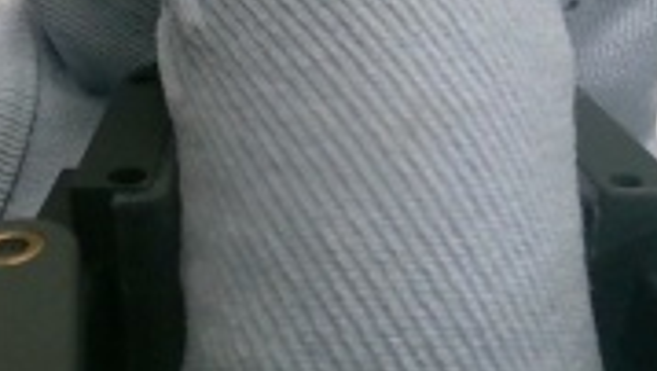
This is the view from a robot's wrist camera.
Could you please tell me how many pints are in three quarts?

Six pints

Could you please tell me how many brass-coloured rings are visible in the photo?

One

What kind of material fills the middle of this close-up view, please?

Grey ribbed fabric

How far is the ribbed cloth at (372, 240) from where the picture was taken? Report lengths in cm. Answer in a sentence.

The distance from the camera to the ribbed cloth at (372, 240) is 7.2 centimeters.

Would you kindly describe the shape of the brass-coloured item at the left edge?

It is a round ring with a hole in the middle.

